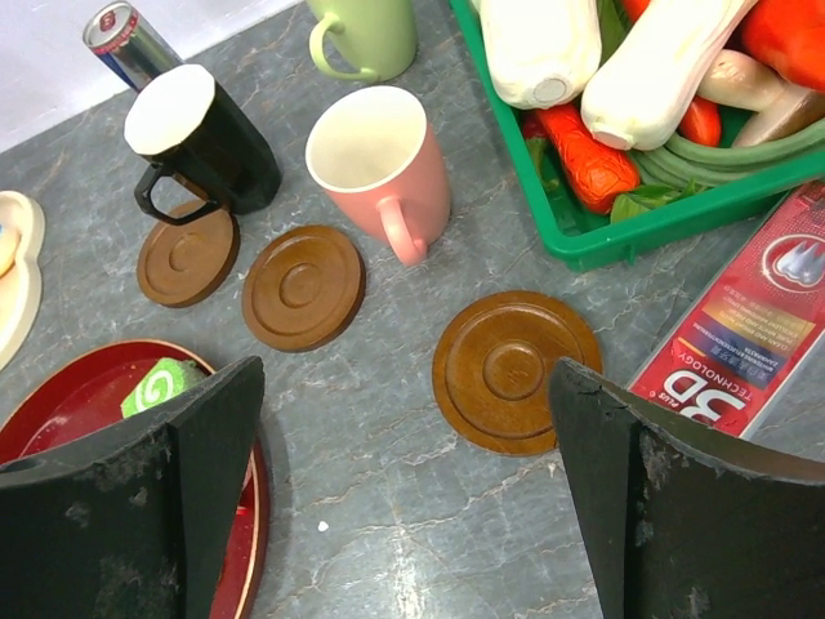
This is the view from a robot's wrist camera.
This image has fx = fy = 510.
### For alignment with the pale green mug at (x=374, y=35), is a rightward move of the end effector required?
No.

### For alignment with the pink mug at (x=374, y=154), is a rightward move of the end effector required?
No.

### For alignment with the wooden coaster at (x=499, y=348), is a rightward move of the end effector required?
Yes.

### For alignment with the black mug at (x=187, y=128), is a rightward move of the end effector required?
No.

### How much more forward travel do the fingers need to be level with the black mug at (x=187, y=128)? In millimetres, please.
258 mm ahead.

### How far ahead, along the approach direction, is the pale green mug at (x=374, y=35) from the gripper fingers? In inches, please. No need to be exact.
Around 14 in forward.

